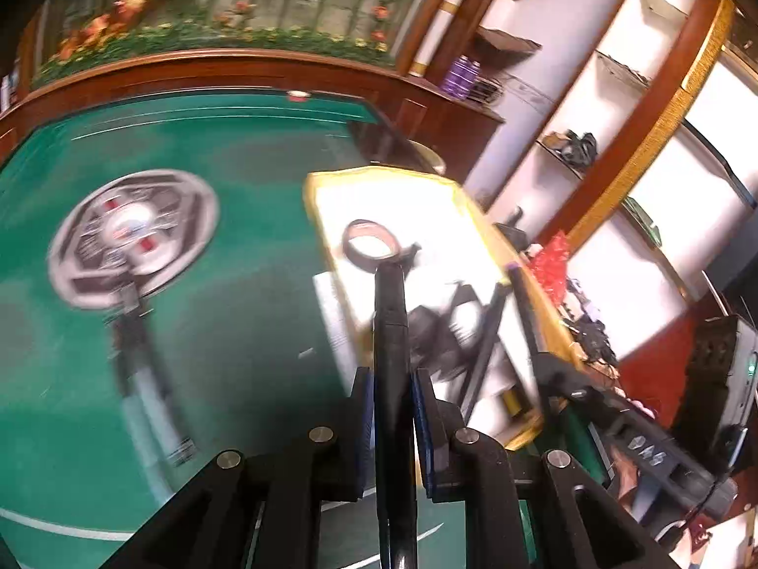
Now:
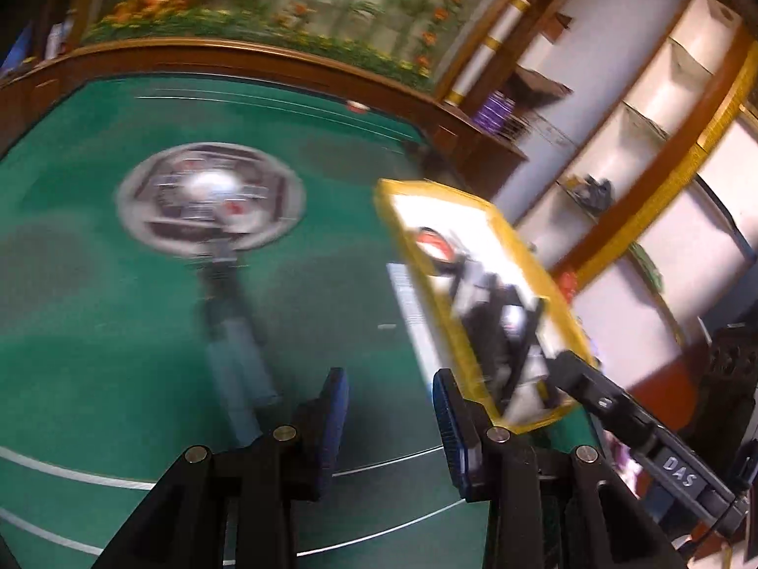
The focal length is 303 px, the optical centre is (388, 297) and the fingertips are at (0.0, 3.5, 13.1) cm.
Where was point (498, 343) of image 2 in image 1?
[449, 352]
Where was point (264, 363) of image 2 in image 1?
[170, 414]
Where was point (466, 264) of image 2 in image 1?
[416, 256]
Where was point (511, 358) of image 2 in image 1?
[467, 367]
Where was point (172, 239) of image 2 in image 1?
[92, 293]
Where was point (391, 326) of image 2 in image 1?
[313, 351]
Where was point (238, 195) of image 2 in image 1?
[151, 229]
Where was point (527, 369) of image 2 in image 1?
[488, 381]
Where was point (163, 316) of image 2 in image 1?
[85, 377]
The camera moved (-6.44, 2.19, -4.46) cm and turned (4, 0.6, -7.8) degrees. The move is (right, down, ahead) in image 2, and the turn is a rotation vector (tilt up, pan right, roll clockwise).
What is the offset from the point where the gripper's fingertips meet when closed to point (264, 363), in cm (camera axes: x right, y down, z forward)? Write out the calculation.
In image 1: (170, 414)
Lens distortion: too large to triangulate
Estimated depth: about 18.3 cm
Right of the camera: about -8.1 cm
Down from the camera: about 4.3 cm
From the fingertips = (right, down, depth) - fingertips = (-8.1, 4.3, 18.3) - (0.0, 3.5, 13.1) = (-8.1, 0.8, 5.2) cm
Would the fingertips close on that exact spot? no
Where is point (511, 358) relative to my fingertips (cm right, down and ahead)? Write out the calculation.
In image 1: (467, 367)
Lens distortion: too large to triangulate
Estimated depth: about 24.2 cm
Right of the camera: about 10.6 cm
Down from the camera: about 5.3 cm
From the fingertips = (right, down, depth) - fingertips = (10.6, 5.3, 24.2) - (0.0, 3.5, 13.1) = (10.6, 1.8, 11.1) cm
Would the fingertips close on that exact spot? no
